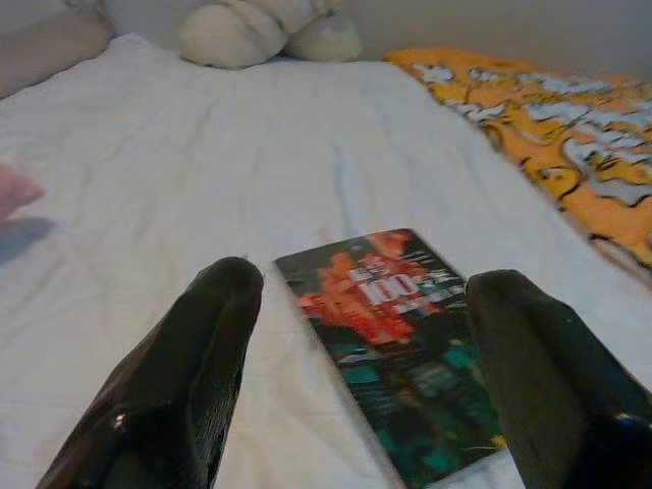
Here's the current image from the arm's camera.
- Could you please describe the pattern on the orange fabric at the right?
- Cartoon-like animal figures
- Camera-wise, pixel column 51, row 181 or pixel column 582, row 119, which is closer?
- pixel column 51, row 181
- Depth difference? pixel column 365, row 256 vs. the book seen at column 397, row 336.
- 70 millimeters
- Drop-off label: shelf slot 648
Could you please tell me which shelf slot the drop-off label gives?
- Shelf slot 648
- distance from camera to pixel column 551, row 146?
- 637 millimeters
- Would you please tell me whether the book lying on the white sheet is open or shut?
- It is shut
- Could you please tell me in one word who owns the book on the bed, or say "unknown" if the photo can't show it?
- Unknown
